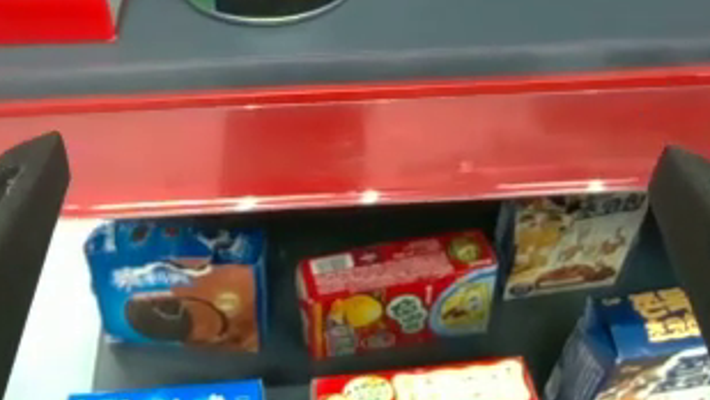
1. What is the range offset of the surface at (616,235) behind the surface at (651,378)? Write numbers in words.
Twelve centimetres.
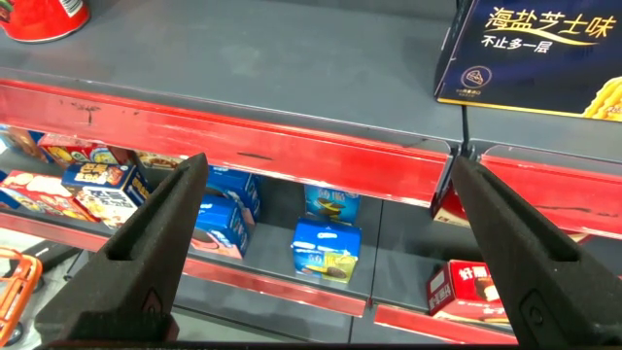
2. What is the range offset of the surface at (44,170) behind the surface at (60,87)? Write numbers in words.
Forty-four centimetres.
